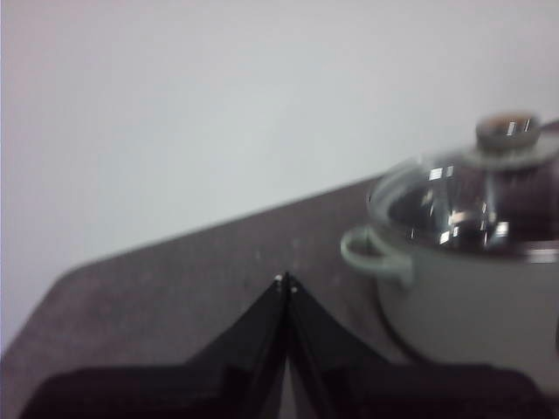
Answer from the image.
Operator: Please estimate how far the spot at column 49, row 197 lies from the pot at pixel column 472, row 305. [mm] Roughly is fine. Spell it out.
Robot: Seven hundred eleven millimetres
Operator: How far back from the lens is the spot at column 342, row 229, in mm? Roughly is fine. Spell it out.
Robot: Six hundred forty-two millimetres
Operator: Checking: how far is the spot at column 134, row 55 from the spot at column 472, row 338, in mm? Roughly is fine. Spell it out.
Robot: Six hundred fifty-five millimetres
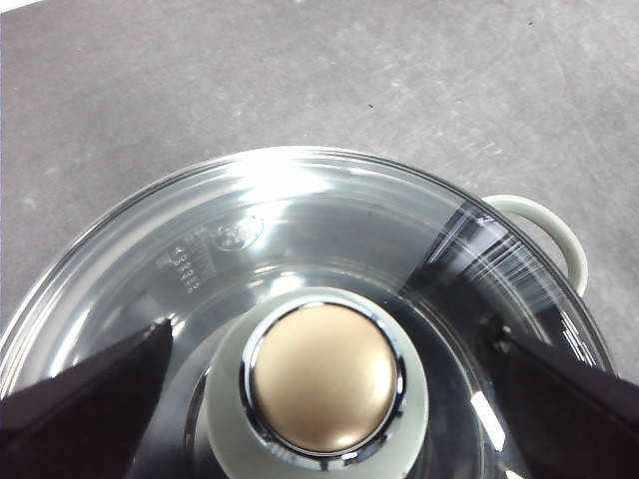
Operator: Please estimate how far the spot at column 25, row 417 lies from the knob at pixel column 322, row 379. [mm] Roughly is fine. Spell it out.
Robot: Sixty-seven millimetres
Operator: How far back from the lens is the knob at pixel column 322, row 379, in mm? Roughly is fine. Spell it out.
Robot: One hundred twenty-two millimetres
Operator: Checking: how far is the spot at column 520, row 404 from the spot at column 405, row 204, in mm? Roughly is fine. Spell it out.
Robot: One hundred twenty-two millimetres
